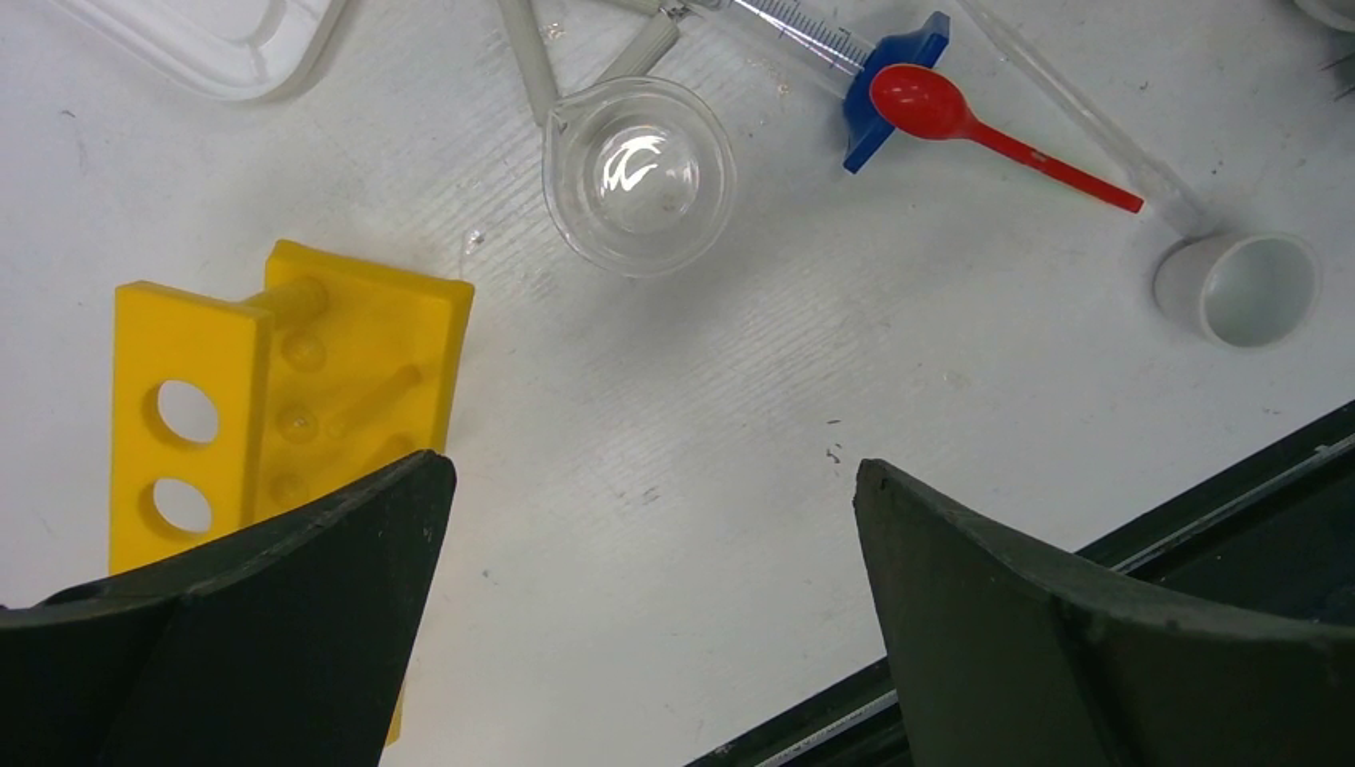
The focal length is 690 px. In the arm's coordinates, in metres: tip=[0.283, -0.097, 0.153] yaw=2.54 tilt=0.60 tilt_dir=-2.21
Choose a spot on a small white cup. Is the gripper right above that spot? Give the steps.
Small white cup: at (1239, 280)
Spot straight below the gripper: (655, 335)
Gap right in the image ~ 0.231 m
Gap up in the image ~ 0.026 m
Image right, in the arm's axes = (cos(yaw), sin(yaw)) = (cos(2.54), sin(2.54)) = (-0.824, 0.566)
Image up, in the arm's axes = (-sin(yaw), cos(yaw)) = (-0.566, -0.824)
Move = gap right * image right + gap up * image up = 0.231 * (-0.824, 0.566) + 0.026 * (-0.566, -0.824) = (-0.205, 0.109) m
Target = tip + move = (0.283, -0.097) + (-0.205, 0.109) = (0.078, 0.012) m
Distance to move = sqrt((-0.205)**2 + 0.109**2) = 0.232 m
Lined up (within 0.02 m)? 0.232 >= 0.02, so no
